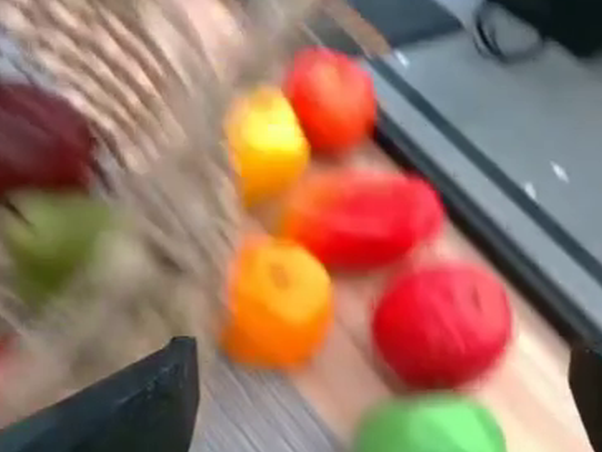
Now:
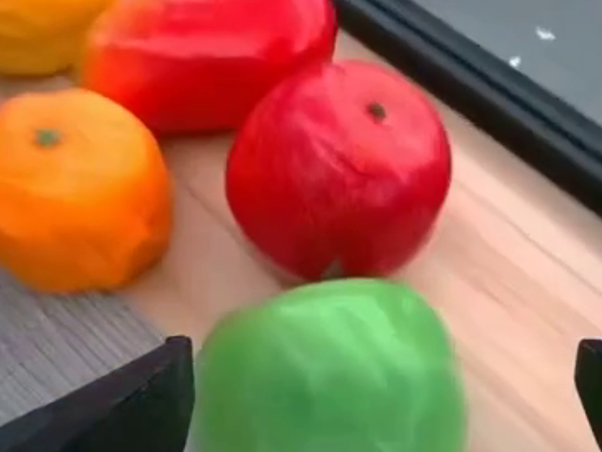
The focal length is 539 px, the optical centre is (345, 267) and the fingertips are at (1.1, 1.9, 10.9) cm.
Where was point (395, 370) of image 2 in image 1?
out of view
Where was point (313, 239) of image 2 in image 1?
[427, 367]
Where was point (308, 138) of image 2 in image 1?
[437, 309]
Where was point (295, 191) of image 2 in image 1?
[424, 338]
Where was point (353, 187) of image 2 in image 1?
[459, 343]
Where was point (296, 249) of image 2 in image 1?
[414, 370]
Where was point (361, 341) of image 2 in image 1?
[465, 439]
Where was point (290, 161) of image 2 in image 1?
[425, 321]
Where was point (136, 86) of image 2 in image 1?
[318, 242]
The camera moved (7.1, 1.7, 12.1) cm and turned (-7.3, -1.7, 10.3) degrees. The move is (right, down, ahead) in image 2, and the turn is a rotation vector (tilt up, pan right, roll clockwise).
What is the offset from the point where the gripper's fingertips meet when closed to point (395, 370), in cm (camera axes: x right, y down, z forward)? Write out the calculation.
Match in image 1: out of view, so can't triangulate
Depth by eye ~ 13.9 cm
Right of the camera = (x - centre x) * depth / focal length = (395 - 345) * 13.9 / 539 = 1.3 cm
Down from the camera = (y - centre y) * depth / focal length = (370 - 267) * 13.9 / 539 = 2.7 cm
Offset = (right, down, depth) - fingertips = (1.3, 2.7, 13.9) - (1.1, 1.9, 10.9) = (0.2, 0.8, 3.0) cm
Is that point where the fingertips would close? no
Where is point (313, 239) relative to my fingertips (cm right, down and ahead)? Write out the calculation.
Match in image 1: (427, 367)
Lens distortion: small
With the camera's turn undone = (427, 367) rotated by (7.3, 1.7, -10.3) degrees = (452, 280)
Parallax in x = 452 - 313 = 139 px
Pixels from centre = 452 - 345 = 107 px
Depth = (focal length * move right - pixels from centre * move ahead) / parallax = (539 * 7.1 - 107 * 12.1) / 139 = (3826.9 - 1294.7) / 139 = 2532.2 / 139 = 18.2 cm
Right of the camera = (x - centre x) * depth / focal length = (313 - 345) * 18.2 / 539 = -1.1 cm
Down from the camera = (y - centre y) * depth / focal length = (239 - 267) * 18.2 / 539 = -0.9 cm
Offset = (right, down, depth) - fingertips = (-1.1, -0.9, 18.2) - (1.1, 1.9, 10.9) = (-2.2, -2.8, 7.3) cm
Is that point where the fingertips would close? no
